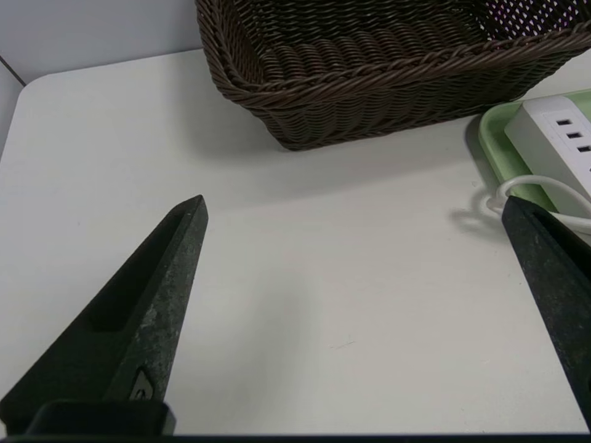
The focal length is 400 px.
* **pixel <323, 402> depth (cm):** 25.0
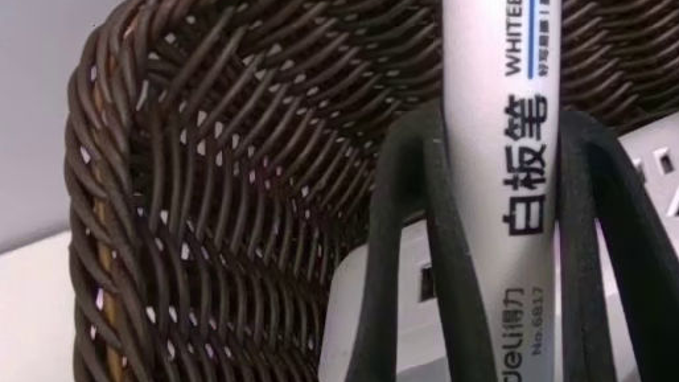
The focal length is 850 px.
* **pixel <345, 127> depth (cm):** 23.7
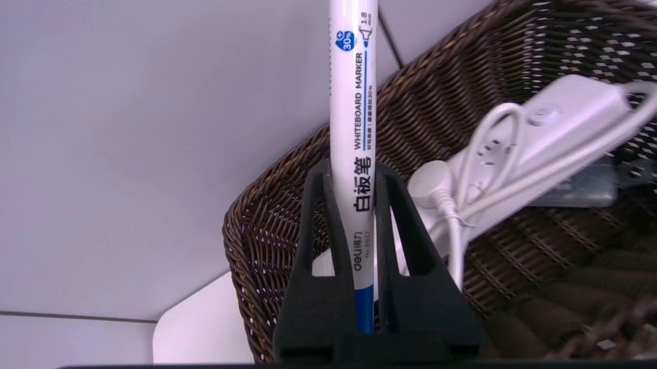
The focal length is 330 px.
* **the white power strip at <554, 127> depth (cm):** 19.9
